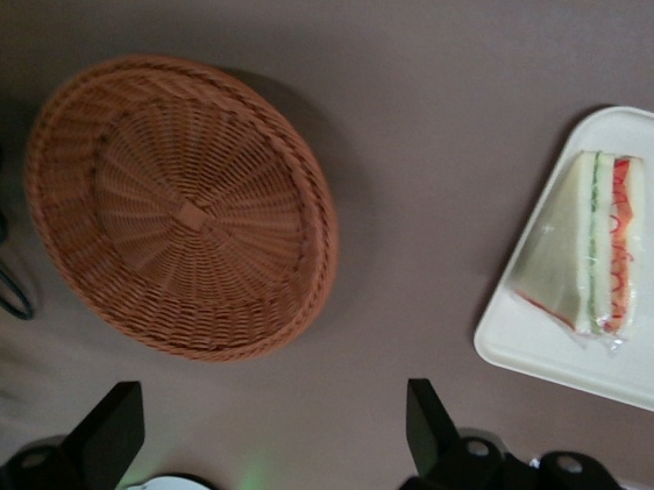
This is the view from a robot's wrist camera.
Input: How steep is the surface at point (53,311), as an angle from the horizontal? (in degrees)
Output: 0°
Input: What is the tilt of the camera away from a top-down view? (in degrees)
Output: 29°
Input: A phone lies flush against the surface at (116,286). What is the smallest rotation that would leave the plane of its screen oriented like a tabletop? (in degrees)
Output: 58°
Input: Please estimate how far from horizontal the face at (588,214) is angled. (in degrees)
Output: 54°
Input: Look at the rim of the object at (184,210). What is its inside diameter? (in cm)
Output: 27.4 centimetres
